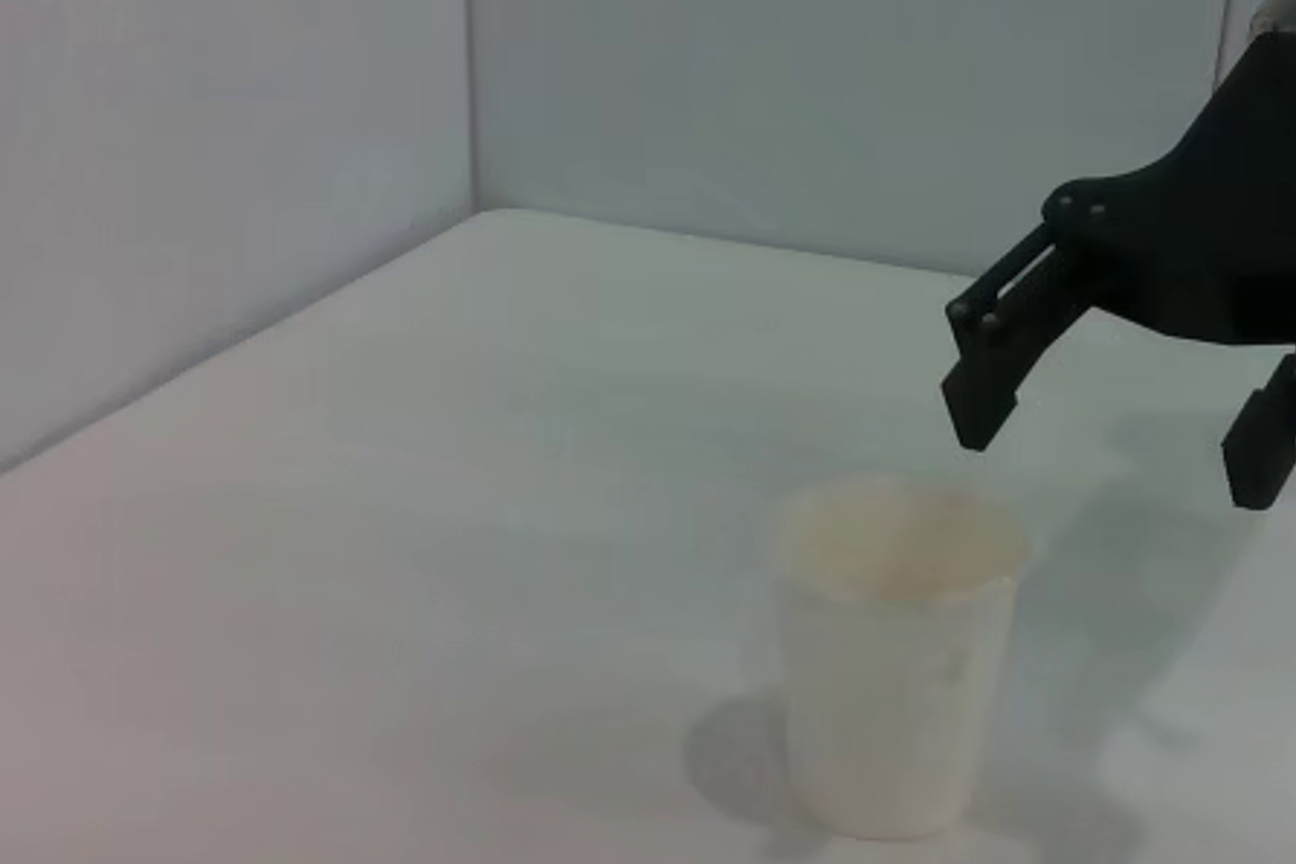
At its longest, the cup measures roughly 0.100 meters.
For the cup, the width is 0.060 meters.
